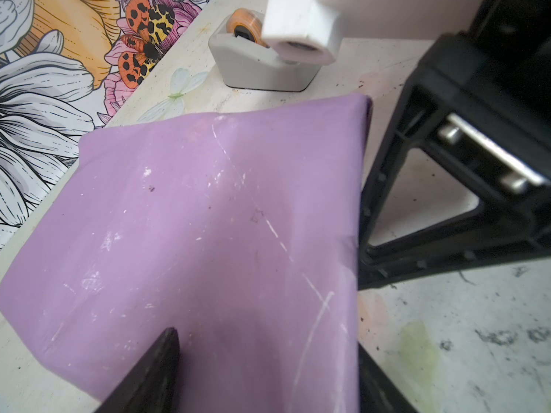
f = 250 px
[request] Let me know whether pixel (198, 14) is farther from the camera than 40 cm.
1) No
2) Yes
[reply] 2
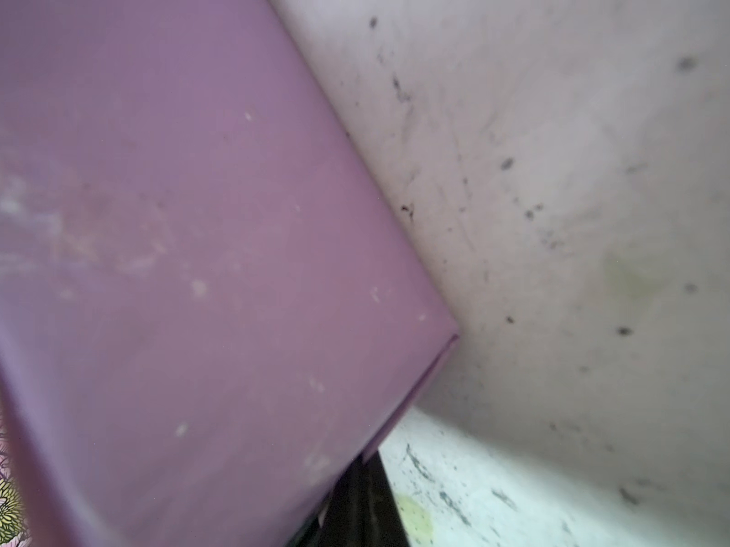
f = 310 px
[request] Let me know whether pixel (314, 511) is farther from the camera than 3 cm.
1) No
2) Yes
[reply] 2
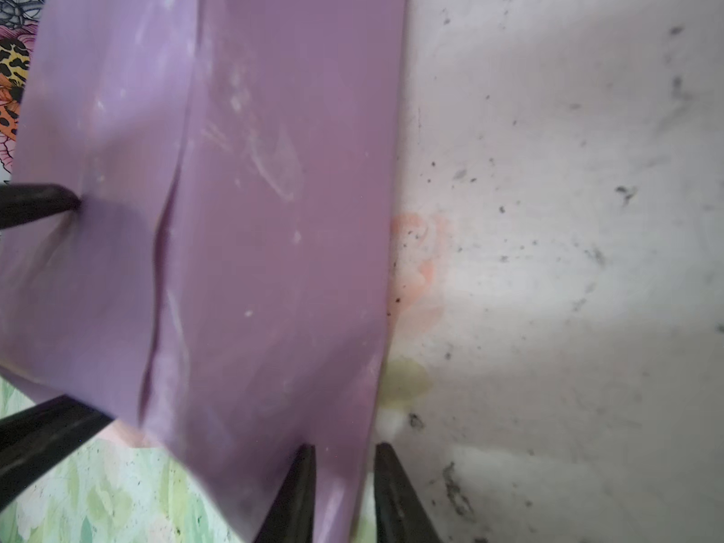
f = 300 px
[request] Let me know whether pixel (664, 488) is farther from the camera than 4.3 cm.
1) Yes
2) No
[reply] 1
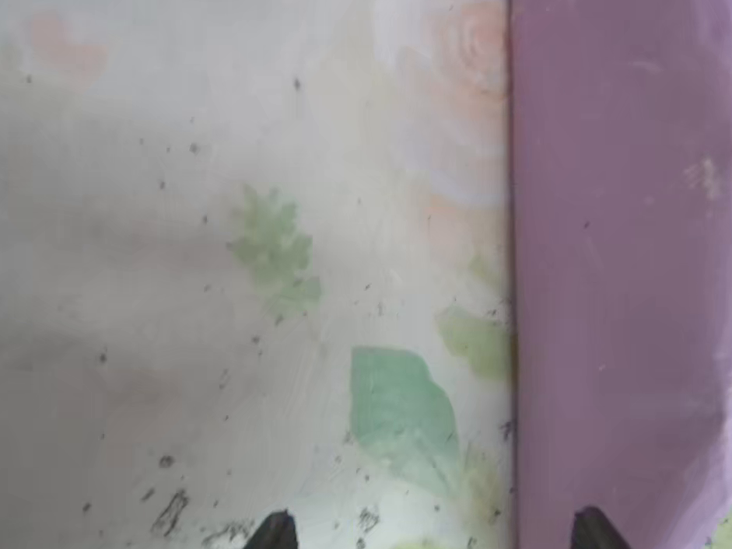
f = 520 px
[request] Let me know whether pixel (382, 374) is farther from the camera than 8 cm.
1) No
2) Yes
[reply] 2
